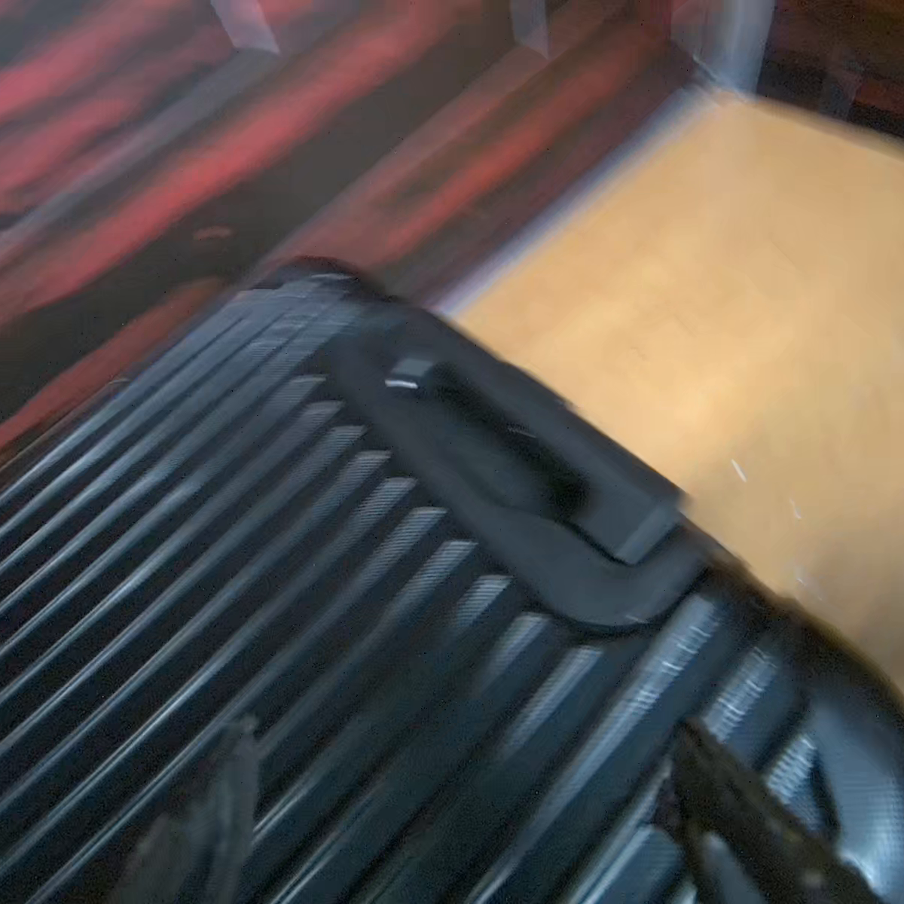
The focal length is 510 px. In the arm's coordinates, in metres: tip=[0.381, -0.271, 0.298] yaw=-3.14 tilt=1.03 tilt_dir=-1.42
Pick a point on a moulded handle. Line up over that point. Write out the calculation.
Moulded handle: at (516, 462)
Going straight down, the gripper lands at: (498, 754)
Error right in the image ≈ 0.014 m
Error up in the image ≈ 0.098 m
Image right, in the arm's axes = (cos(yaw), sin(yaw)) = (cos(-3.14), sin(-3.14)) = (-1.000, -0.002)
Image up, in the arm's axes = (-sin(yaw), cos(yaw)) = (0.002, -1.000)
Move = error right × image right + error up × image up = 0.014 × (-1.000, -0.002) + 0.098 × (0.002, -1.000) = (-0.014, -0.098) m
Target = tip + move = (0.381, -0.271) + (-0.014, -0.098) = (0.367, -0.369) m
Distance to move = √((-0.014)² + (-0.098)²) = 0.099 m
Lined up already (within 0.02 m)? 0.099 ≥ 0.02, so no
